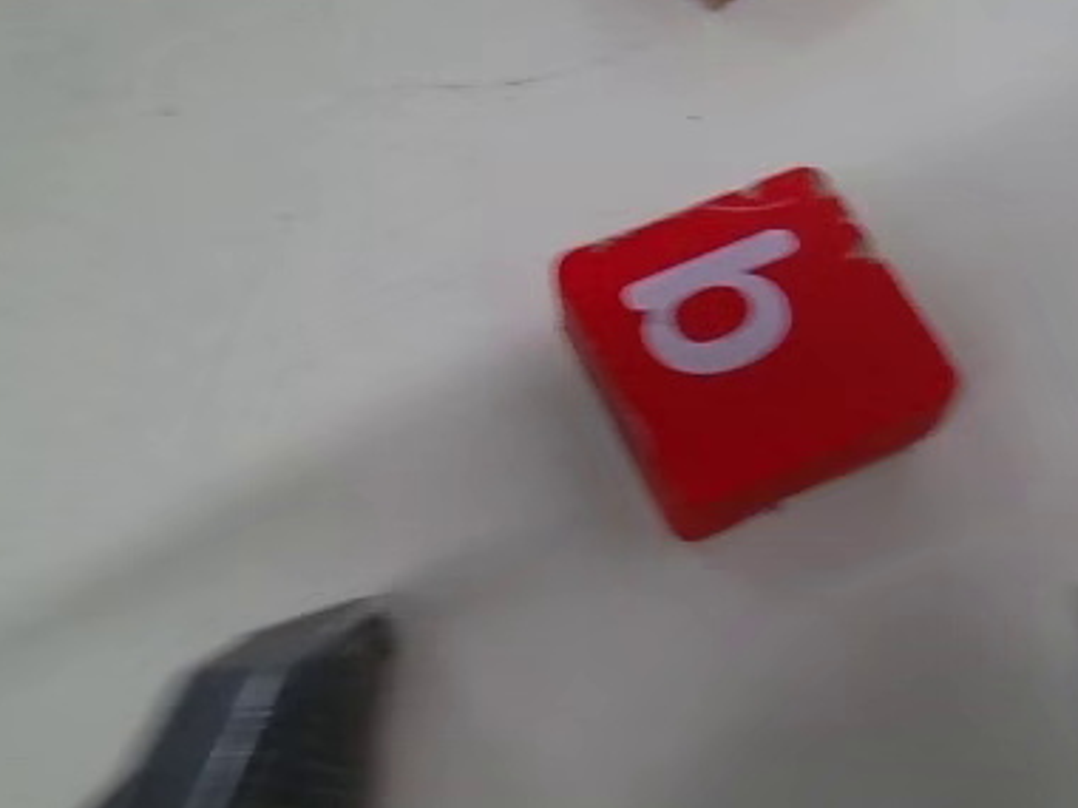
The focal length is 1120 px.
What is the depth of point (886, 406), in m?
0.103
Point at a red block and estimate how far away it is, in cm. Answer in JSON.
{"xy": [761, 358], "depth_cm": 10.5}
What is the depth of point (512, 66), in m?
0.127
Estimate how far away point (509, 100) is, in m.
0.125
